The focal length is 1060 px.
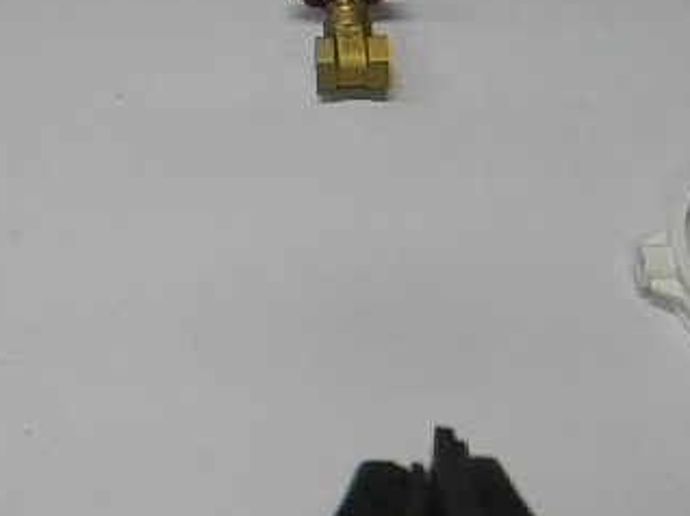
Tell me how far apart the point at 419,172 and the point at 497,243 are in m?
0.052

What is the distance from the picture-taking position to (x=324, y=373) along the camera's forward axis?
1.314 ft

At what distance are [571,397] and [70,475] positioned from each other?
0.181 m

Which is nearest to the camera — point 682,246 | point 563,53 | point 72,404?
point 72,404

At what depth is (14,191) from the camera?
18.06 inches

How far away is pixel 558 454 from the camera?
378 mm

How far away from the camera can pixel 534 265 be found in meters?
0.434

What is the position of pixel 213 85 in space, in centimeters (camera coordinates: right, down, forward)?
(-6.0, -8.0, 50.3)

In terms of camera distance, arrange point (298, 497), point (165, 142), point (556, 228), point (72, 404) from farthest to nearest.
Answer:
point (165, 142), point (556, 228), point (72, 404), point (298, 497)

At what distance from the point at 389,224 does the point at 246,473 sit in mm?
128

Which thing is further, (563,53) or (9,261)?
(563,53)

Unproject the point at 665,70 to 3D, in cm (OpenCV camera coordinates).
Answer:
(15.6, -9.1, 51.1)

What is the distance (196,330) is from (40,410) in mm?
63

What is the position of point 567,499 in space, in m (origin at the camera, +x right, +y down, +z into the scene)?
(0.078, 0.085, 0.366)

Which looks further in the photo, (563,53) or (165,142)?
(563,53)

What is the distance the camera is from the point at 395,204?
45.5cm

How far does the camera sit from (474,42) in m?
0.524

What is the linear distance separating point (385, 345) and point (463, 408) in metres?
0.040

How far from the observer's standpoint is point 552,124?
0.487 metres

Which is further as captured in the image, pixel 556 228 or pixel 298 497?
pixel 556 228

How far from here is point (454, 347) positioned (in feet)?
1.337

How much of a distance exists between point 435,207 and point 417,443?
0.116 m

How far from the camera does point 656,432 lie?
0.383 metres
